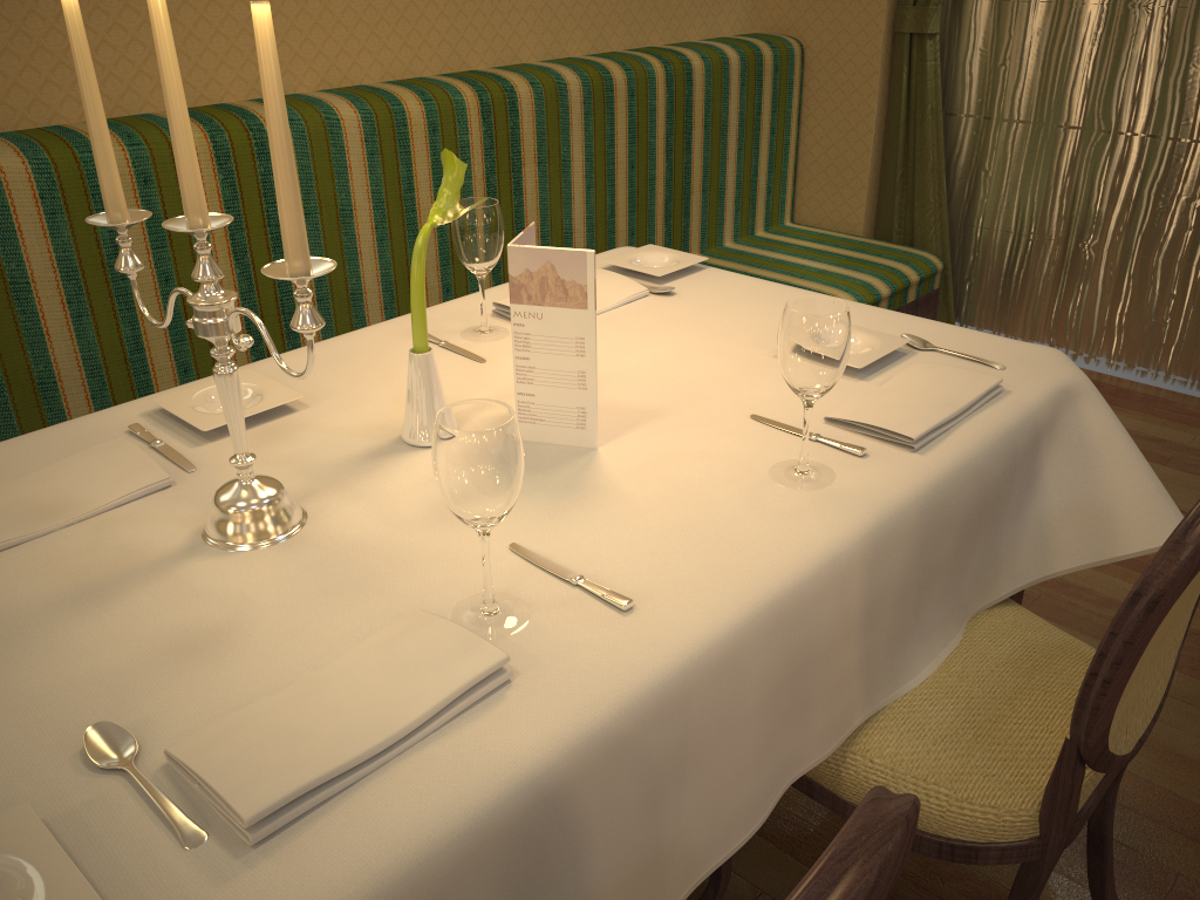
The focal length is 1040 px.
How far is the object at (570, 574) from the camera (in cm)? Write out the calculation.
Edges: (509, 547), (632, 607)
Actual size ≈ 14.9 cm
Size in pixels = √((632 − 509)² + (607 − 547)²) = 137 px
Depth = focal length × actual size / size in pixels = 1040 × 14.9 / 137 = 113.1 cm
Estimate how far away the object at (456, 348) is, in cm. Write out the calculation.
Edges: (428, 337), (486, 360)
Actual size ≈ 10.5 cm
Size in pixels = √((486 − 428)² + (360 − 337)²) = 62 px
Depth = focal length × actual size / size in pixels = 1040 × 10.5 / 62 = 176.1 cm
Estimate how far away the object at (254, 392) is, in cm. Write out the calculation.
Edges: (153, 398), (300, 394)
Actual size ≈ 21.5 cm
Size in pixels = √((300 − 153)² + (398 − 394)²) = 147 px
Depth = focal length × actual size / size in pixels = 1040 × 21.5 / 147 = 152.1 cm
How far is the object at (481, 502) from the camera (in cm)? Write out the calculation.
Edges: (478, 398), (484, 639)
Actual size ≈ 23.6 cm
Size in pixels = √((484 − 478)² + (639 − 398)²) = 241 px
Depth = focal length × actual size / size in pixels = 1040 × 23.6 / 241 = 101.8 cm
